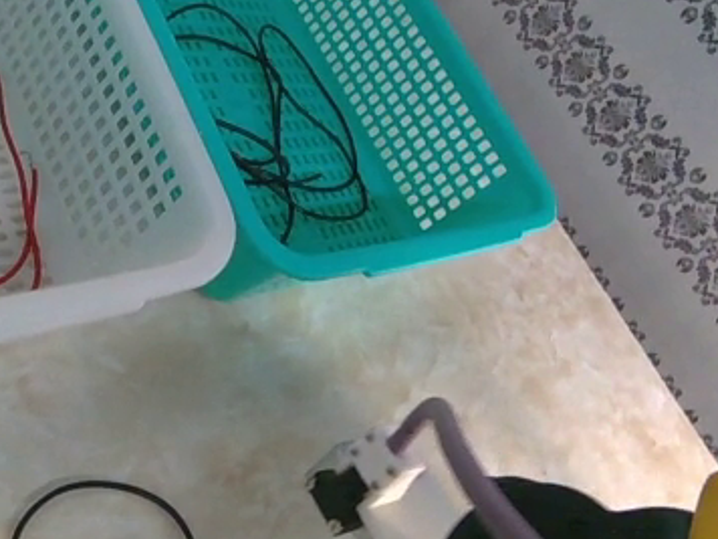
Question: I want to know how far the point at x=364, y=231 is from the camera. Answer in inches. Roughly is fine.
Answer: Approx. 23 in.

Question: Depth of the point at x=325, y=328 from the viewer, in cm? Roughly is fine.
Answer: Approx. 51 cm.

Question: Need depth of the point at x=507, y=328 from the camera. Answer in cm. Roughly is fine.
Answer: Approx. 62 cm.

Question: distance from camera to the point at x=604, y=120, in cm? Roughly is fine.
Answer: Approx. 77 cm.

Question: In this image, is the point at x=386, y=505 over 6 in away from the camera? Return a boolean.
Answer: True

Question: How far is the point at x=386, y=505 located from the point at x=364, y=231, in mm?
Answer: Approx. 311 mm.

